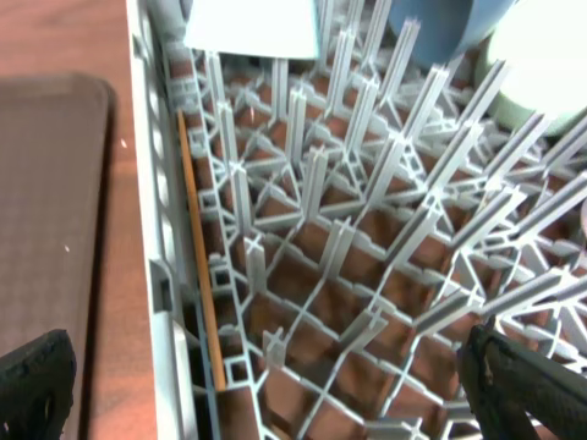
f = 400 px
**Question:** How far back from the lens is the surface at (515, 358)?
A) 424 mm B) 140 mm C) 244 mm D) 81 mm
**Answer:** D

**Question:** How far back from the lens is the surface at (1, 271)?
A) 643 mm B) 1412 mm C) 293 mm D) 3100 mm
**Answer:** C

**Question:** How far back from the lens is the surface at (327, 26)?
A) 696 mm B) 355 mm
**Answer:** B

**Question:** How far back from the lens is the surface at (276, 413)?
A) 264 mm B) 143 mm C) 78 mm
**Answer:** A

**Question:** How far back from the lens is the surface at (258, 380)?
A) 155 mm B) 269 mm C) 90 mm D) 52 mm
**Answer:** B

